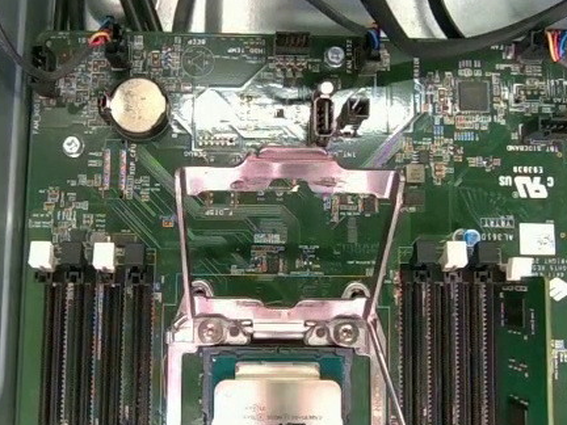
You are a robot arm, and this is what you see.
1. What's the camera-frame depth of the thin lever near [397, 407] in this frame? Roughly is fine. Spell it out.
eighteen centimetres
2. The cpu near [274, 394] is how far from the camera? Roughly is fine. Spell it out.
seventeen centimetres
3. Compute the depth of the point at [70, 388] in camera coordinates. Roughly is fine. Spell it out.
seventeen centimetres
